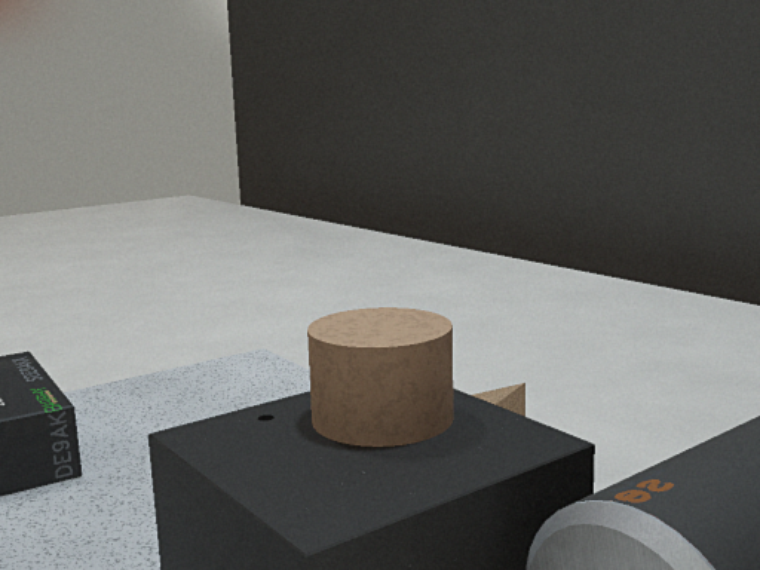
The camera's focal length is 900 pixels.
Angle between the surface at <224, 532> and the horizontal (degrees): 90
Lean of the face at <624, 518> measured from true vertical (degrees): 45
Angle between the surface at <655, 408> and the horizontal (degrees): 0
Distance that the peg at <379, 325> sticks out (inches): 1
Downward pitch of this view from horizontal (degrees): 13
